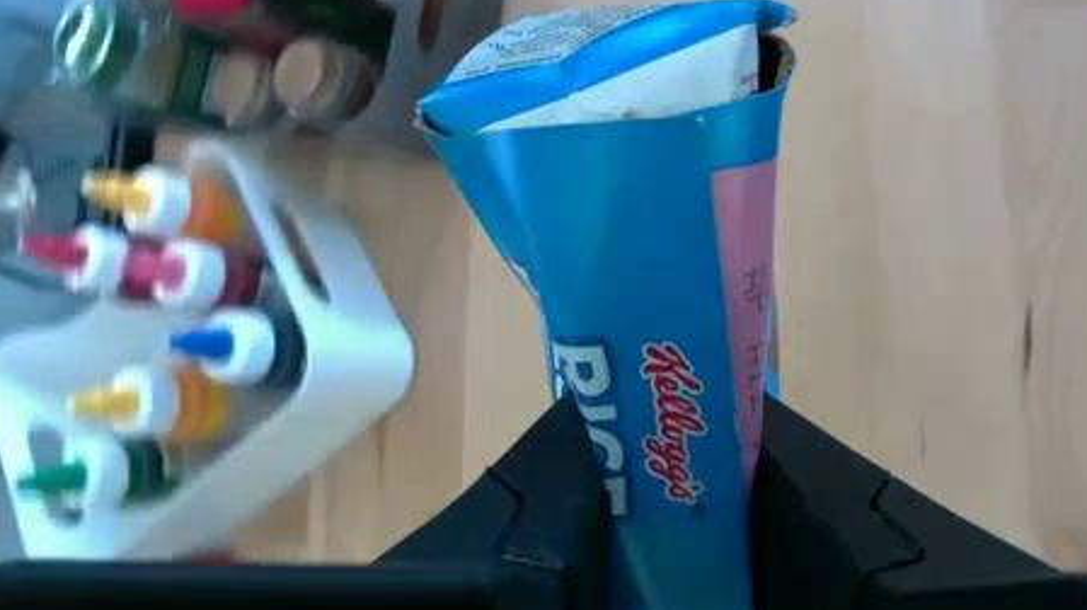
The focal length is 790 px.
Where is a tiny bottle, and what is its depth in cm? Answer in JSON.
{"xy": [173, 204], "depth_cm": 34.1}
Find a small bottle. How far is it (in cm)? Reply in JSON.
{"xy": [243, 347], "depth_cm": 30.5}
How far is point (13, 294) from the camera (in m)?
1.890
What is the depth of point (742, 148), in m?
0.071
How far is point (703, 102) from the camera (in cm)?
7.0
